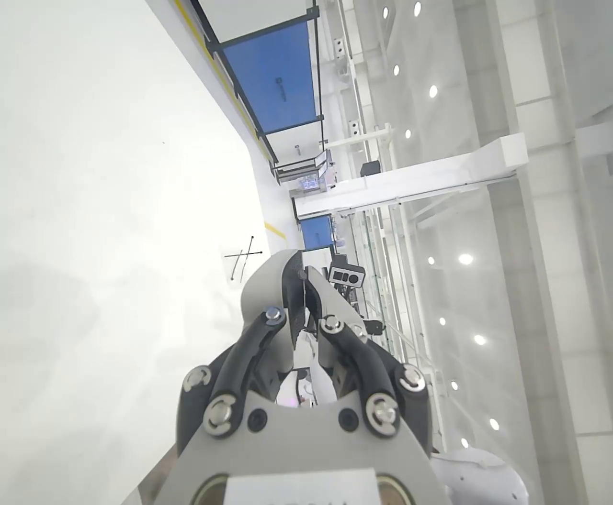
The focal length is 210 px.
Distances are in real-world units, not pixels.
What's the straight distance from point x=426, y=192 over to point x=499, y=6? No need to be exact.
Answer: around 195 centimeters
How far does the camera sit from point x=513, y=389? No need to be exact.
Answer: around 279 centimeters
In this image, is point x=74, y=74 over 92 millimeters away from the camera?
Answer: yes
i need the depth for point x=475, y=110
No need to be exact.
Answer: around 279 centimeters
